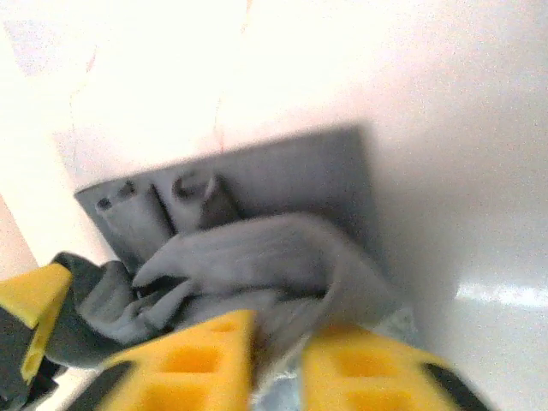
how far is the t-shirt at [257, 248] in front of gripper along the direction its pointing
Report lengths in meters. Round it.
0.04 meters.

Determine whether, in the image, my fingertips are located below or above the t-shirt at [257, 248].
Below.

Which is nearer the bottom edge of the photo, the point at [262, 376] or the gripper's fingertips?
The point at [262, 376].

